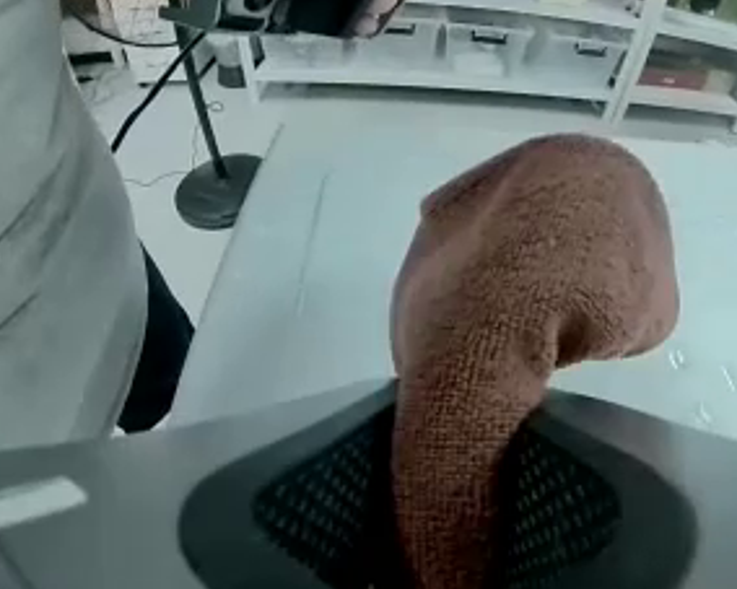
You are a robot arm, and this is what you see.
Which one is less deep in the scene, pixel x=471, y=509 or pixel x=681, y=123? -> pixel x=471, y=509
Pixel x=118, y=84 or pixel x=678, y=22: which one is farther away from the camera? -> pixel x=118, y=84
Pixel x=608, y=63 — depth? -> 5.0 ft
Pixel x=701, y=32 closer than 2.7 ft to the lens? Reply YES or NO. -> NO
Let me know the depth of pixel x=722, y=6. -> 4.0 ft
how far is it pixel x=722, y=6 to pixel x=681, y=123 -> 2.6 ft
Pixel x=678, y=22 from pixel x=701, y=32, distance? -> 0.5 ft
